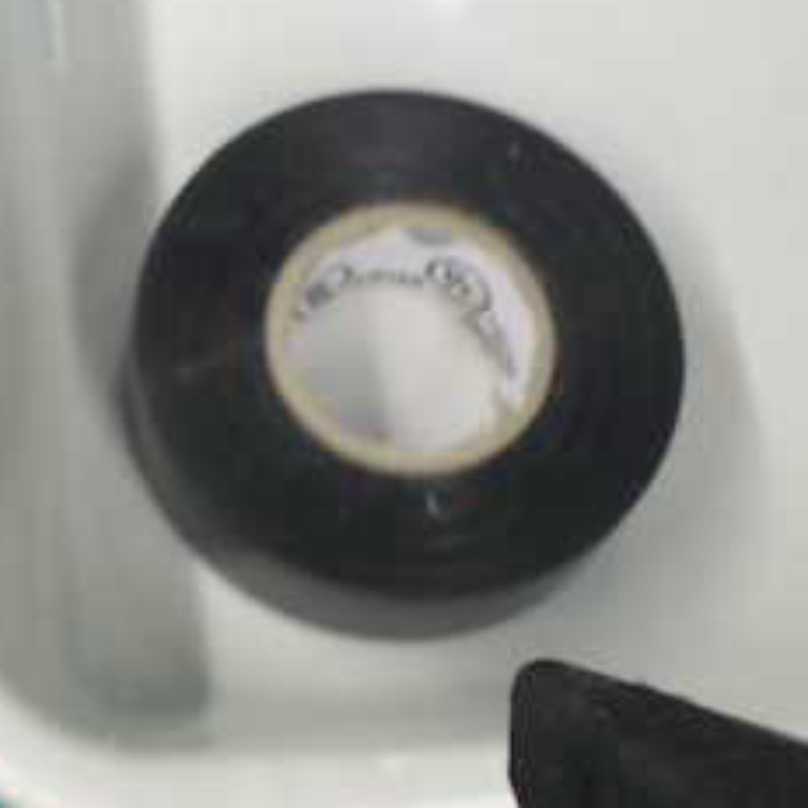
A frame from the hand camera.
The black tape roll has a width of 6.8cm.
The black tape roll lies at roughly 29.3cm from the camera.
